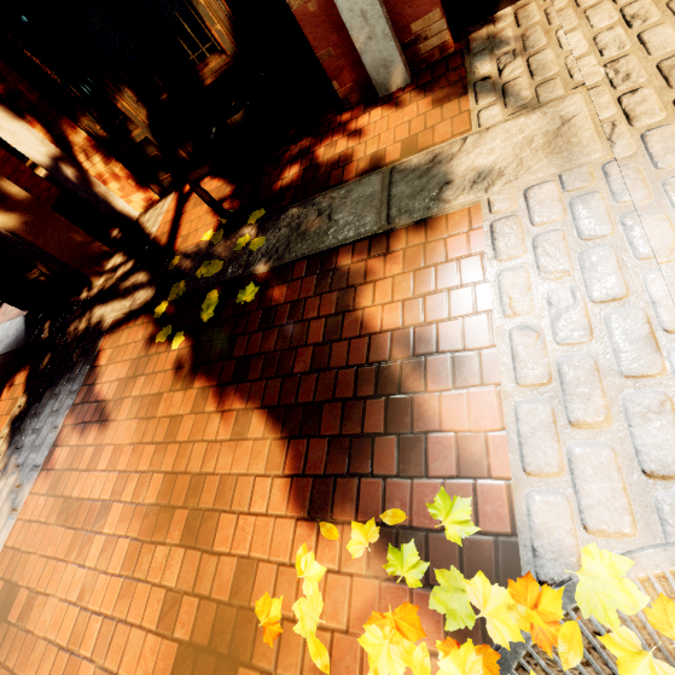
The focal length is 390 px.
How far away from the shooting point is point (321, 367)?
2.27 meters

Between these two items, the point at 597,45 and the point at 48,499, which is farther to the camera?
the point at 48,499

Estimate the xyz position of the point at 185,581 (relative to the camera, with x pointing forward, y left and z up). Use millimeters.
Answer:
(2058, 793, -1262)

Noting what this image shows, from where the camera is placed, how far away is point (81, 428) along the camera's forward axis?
11.0 ft

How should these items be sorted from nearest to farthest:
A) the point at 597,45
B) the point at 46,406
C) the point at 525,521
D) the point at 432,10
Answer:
the point at 525,521
the point at 597,45
the point at 432,10
the point at 46,406

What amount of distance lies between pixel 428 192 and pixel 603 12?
1622 millimetres

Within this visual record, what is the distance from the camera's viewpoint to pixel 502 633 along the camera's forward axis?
1.29 meters

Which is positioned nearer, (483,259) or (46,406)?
(483,259)

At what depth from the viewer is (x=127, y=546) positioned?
2397 mm

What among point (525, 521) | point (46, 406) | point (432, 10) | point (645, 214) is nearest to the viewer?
point (525, 521)

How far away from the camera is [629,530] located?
1.26 m

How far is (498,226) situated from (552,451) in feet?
3.88

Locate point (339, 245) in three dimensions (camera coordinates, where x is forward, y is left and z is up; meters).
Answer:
(2.69, -0.01, 0.65)

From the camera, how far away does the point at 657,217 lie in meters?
1.66

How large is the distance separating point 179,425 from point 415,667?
196 cm

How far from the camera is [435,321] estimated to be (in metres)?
2.02

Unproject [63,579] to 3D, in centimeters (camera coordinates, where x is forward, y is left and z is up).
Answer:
(255, 178, -156)

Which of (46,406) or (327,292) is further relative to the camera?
(46,406)

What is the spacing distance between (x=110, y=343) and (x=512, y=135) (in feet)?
12.8

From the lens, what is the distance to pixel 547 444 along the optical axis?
148cm

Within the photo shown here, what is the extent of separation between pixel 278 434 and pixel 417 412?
0.82m

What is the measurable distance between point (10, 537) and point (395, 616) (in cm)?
329

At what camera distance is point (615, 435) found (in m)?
1.39
